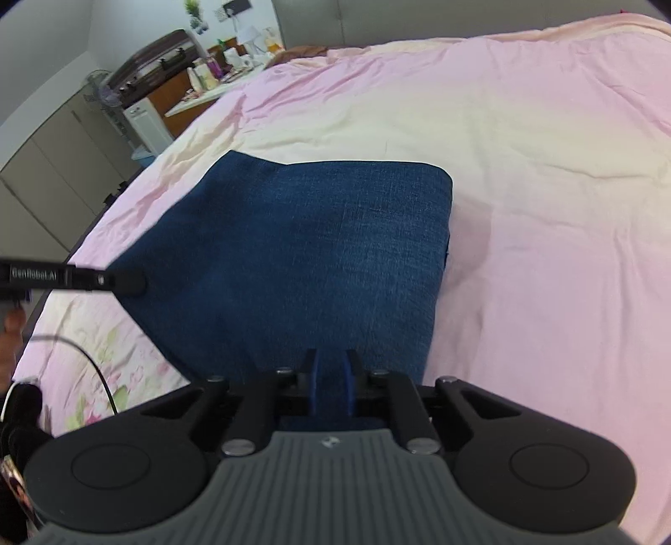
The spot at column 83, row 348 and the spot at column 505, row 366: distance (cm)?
Best guess: 51.1 cm.
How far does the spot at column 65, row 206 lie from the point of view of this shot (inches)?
About 79.7 in.
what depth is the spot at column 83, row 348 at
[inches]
Roughly 13.7 in.
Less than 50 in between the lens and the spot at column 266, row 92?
Yes.
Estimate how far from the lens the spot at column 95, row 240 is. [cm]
The spot at column 95, row 240 sits about 50.9 cm away.
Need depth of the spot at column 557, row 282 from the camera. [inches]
Its depth is about 8.0 in.
